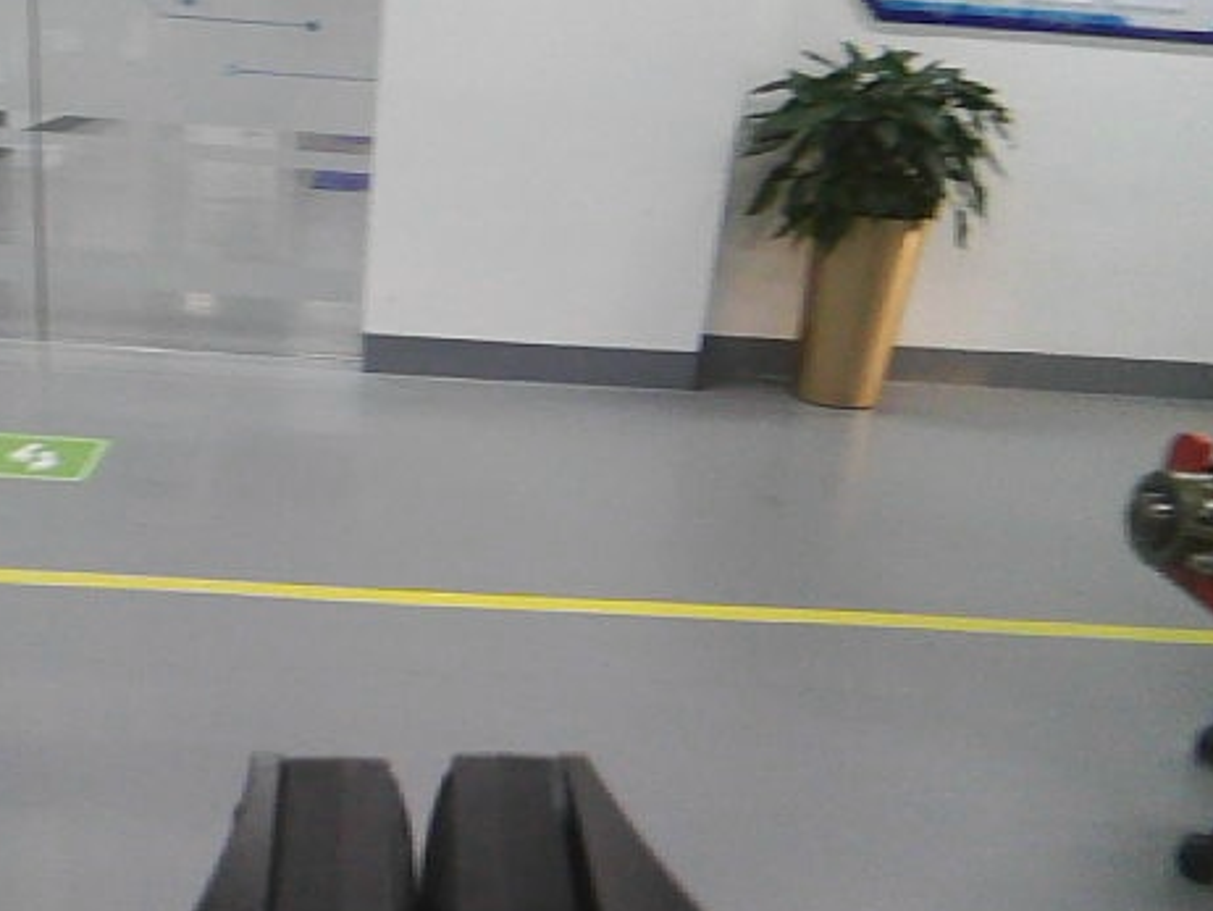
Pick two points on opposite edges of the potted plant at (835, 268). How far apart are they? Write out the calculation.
Actual size ≈ 92.0 cm
Opposite edges: (800, 392), (898, 51)
Size in the image = √((898 − 800)² + (392 − 51)²) = 355 px
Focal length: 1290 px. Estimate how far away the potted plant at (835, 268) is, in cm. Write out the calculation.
Depth = focal length × actual size / size in the image = 1290 × 92.0 / 355 = 334.3 cm
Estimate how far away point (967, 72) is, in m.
3.59
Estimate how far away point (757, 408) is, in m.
3.48
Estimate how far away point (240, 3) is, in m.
3.27
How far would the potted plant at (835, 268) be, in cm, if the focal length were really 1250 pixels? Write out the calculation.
Depth = focal length × actual size / size in the image = 1250 × 92.0 / 355 = 323.9 cm
